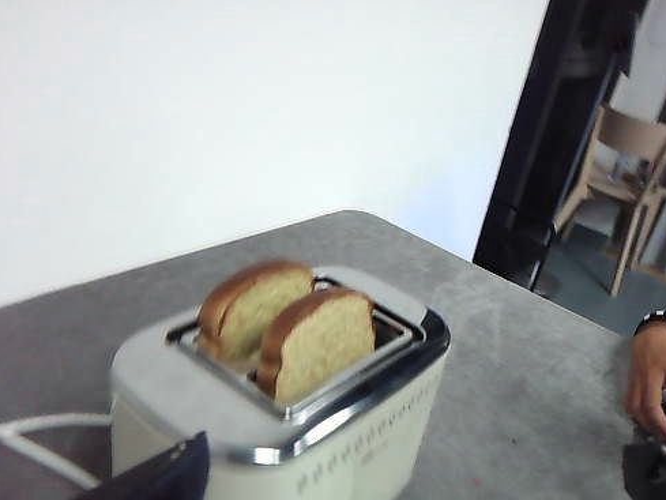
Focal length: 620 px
> which direction should the robot hand go, and how much, to face the toaster at (281, 461) straight on
Answer in meters. Just the number. Count left and up as positive.
0.082, -0.131
> What forward advance puts the fingertips level with the toaster at (281, 461) (meters)? Just the number.
0.200
